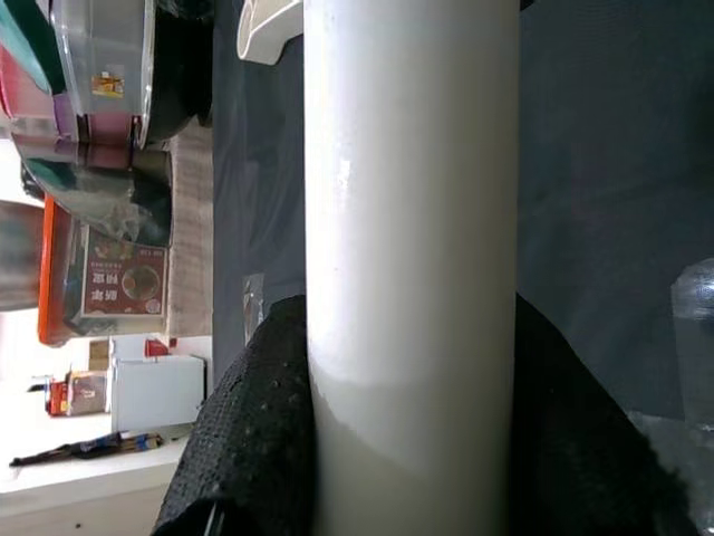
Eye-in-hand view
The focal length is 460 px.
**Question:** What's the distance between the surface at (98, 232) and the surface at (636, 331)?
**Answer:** 40.1 inches

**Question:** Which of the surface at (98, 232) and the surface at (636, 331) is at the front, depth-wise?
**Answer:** the surface at (636, 331)

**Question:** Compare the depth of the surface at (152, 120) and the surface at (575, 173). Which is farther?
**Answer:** the surface at (152, 120)

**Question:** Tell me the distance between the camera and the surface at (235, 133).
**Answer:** 21.6 inches

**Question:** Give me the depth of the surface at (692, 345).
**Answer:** 5.0 inches

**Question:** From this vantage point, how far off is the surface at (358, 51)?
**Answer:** 2.4 inches

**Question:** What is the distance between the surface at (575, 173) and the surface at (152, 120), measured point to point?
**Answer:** 31.2 inches

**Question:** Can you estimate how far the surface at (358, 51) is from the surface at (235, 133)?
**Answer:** 20.8 inches

